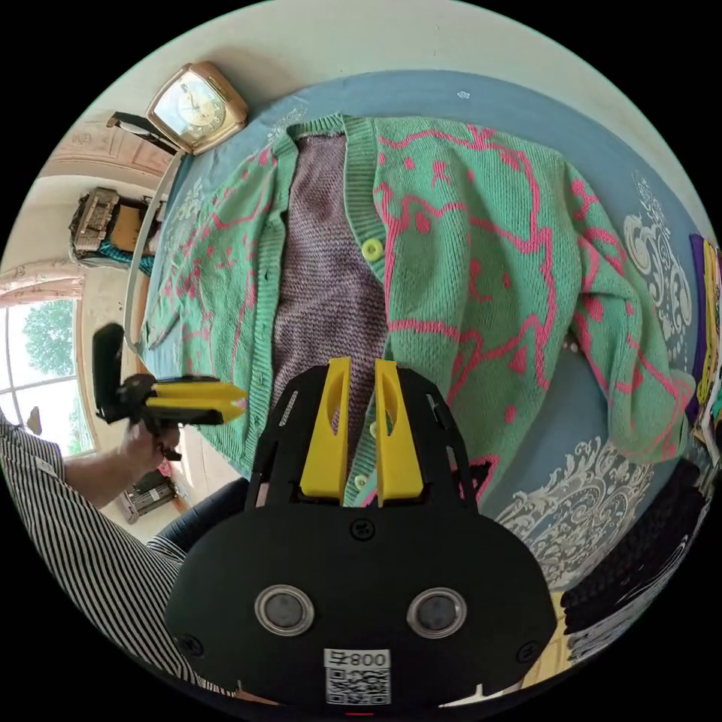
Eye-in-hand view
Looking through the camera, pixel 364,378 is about 9 inches away.
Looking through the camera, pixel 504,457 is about 7 inches away.
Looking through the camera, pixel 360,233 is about 8 inches away.
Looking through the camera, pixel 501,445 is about 7 inches away.
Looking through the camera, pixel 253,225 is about 10 inches away.
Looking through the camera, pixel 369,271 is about 8 inches away.
